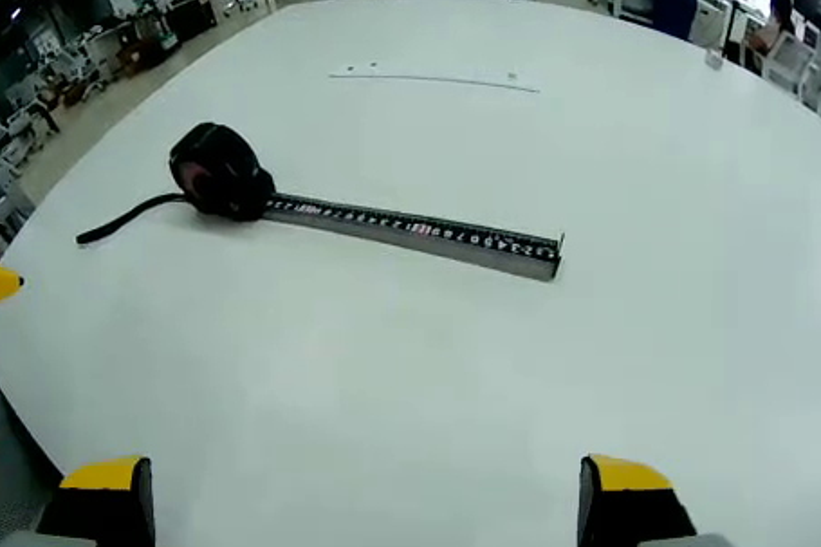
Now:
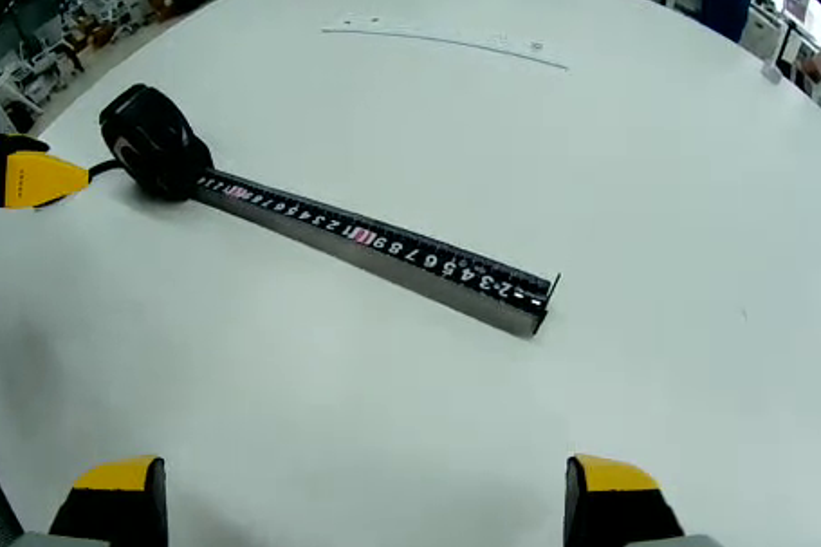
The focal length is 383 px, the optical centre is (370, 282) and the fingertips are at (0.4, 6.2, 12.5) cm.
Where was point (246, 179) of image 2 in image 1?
[313, 198]
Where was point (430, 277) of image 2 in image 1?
[473, 249]
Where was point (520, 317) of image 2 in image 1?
[540, 267]
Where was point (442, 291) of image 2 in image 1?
[480, 257]
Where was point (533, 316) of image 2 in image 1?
[551, 264]
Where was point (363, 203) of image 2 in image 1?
[410, 208]
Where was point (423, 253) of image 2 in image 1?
[468, 235]
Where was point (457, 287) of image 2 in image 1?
[493, 254]
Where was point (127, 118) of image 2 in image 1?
[204, 151]
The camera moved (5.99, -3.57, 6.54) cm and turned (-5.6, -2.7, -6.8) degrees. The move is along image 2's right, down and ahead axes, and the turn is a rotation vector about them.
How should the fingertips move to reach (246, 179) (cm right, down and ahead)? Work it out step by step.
Same point in image 1: (313, 198)
Lens distortion: small
Corrected for the turn = (313, 198) rotated by (5.6, 2.7, 6.8) degrees = (343, 153)
Shift in x = 343 − 246 = 97 px
Pixels from centre = 343 − 370 = -27 px
Depth = (focal length × move right − pixels from centre × move ahead) ÷ shift = (383 × 5.99 − (-27) × 6.54) ÷ 97 = (2294.17 − (-176.58)) ÷ 97 = 2470.75 ÷ 97 = 25.5 cm
Right of the camera ≈ -8.8 cm
Down from the camera ≈ -7.3 cm
Offset = (right, down, depth) − fingertips = (-8.8, -7.3, 25.5) − (0.4, 6.2, 12.5) = (-9.2, -13.5, 13.0) cm
Between the fingers? no
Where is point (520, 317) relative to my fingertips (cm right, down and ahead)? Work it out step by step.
Same point in image 1: (540, 267)
Lens distortion: small
Corrected for the turn = (540, 267) rotated by (5.6, 2.7, 6.8) degrees = (566, 251)
Shift in y = 251 − 317 = -66 px
Pixels from centre = 251 − 282 = -31 px
Depth = (focal length × move down − pixels from centre × move ahead) ÷ shift = (383 × (-3.57) − (-31) × 6.54) ÷ (-66) = (-1367.31 − (-202.74)) ÷ (-66) = -1164.57 ÷ (-66) = 17.6 cm
Right of the camera ≈ 7.3 cm
Down from the camera ≈ 1.7 cm
Offset = (right, down, depth) − fingertips = (7.3, 1.7, 17.6) − (0.4, 6.2, 12.5) = (6.9, -4.5, 5.1) cm
Between the fingers? no
